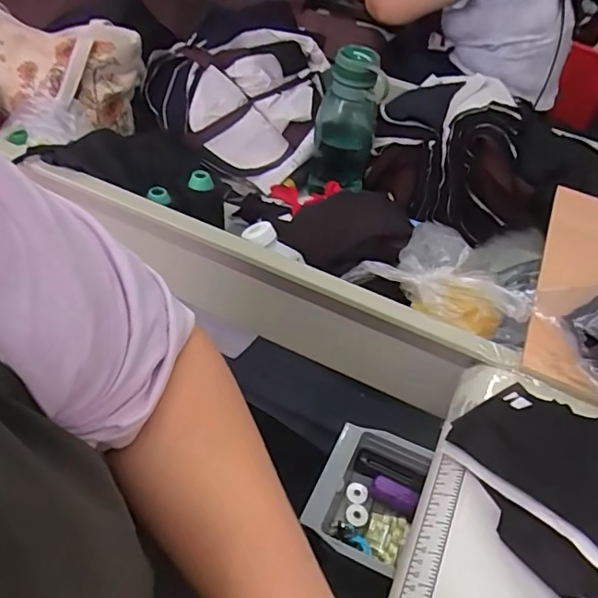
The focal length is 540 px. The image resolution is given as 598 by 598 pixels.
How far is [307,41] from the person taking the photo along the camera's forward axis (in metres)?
0.85

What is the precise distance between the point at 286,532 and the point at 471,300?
349 mm

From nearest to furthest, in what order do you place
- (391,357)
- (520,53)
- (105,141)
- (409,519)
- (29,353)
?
(29,353) < (409,519) < (391,357) < (105,141) < (520,53)

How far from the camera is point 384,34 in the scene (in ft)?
3.85

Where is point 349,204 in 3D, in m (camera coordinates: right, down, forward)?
(0.073, -0.136, 0.758)

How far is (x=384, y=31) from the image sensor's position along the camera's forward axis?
1.17 metres

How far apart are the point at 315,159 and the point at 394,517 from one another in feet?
1.82

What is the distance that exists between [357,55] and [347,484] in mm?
551

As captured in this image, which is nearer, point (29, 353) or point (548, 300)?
point (29, 353)

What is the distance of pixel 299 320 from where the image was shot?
667 mm

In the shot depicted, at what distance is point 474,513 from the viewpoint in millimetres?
434

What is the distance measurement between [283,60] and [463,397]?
620 millimetres

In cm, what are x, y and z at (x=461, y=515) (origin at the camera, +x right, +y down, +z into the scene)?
(13.1, 17.5, 43.5)

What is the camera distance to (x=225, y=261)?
652 mm

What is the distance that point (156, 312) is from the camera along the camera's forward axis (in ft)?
1.06

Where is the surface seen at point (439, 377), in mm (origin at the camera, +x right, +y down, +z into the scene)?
(163, 91, 620)

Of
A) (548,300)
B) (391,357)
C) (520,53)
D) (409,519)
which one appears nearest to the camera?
(409,519)

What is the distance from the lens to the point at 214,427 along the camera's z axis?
0.35 meters

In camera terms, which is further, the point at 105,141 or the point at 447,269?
the point at 105,141

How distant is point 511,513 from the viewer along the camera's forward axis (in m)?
0.41

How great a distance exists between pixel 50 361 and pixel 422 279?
42.7 cm

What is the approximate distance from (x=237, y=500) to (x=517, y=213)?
68.1cm

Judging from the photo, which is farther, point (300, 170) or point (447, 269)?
point (300, 170)
